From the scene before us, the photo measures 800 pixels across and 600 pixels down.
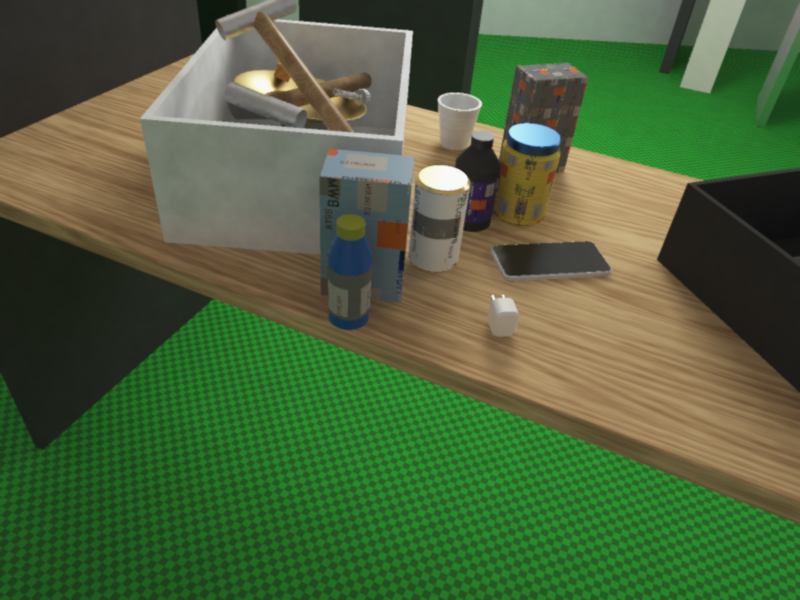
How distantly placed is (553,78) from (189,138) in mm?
533

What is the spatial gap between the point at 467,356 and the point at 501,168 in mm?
314

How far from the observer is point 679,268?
0.846 metres

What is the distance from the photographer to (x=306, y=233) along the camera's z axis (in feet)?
2.686

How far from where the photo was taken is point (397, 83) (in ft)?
3.563

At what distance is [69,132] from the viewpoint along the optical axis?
3.447 ft

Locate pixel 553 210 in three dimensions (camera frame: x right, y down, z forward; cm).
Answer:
(23.2, -13.5, 96.7)

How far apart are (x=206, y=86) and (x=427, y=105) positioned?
140.1cm

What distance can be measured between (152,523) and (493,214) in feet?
2.836

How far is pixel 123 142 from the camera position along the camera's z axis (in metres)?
1.037

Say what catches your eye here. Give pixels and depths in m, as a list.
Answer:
- cup (456, 120): 1.056 m
- box (547, 101): 0.966 m

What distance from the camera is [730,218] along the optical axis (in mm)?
754

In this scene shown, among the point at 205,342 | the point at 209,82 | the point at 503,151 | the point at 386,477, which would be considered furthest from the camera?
the point at 205,342

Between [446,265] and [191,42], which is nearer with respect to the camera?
[446,265]

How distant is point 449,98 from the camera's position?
109.6 centimetres

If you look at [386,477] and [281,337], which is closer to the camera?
[386,477]

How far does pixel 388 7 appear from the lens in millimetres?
2089

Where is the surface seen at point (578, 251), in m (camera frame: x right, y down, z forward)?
(0.243, -0.066, 0.872)
